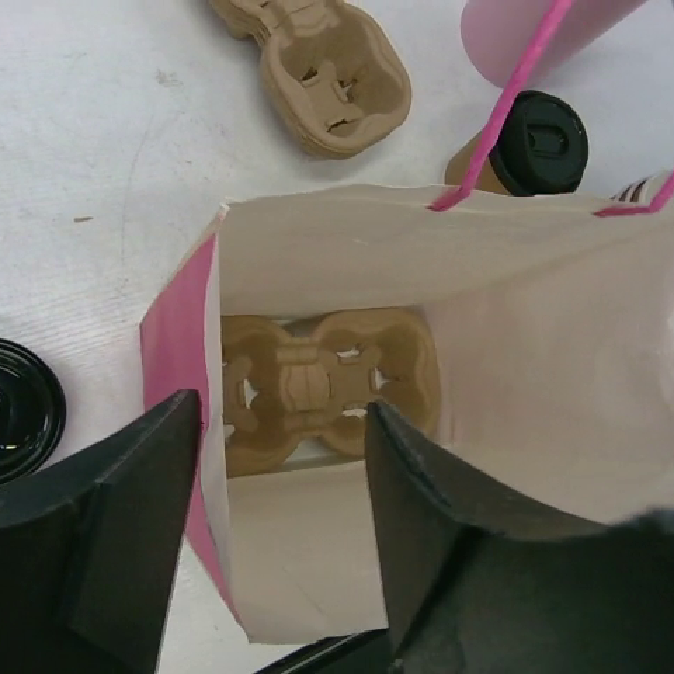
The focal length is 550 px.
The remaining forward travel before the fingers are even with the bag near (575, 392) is ten centimetres.
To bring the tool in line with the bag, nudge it right.
